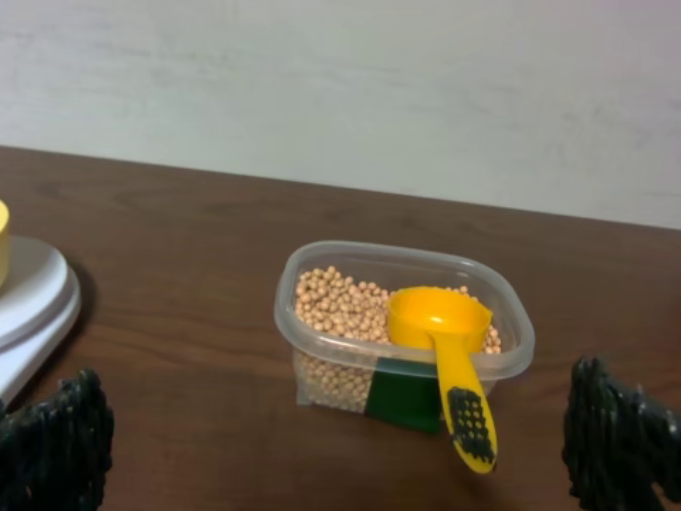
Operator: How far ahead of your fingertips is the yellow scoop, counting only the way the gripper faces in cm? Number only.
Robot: 18.4
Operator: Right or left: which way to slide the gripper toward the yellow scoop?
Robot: right
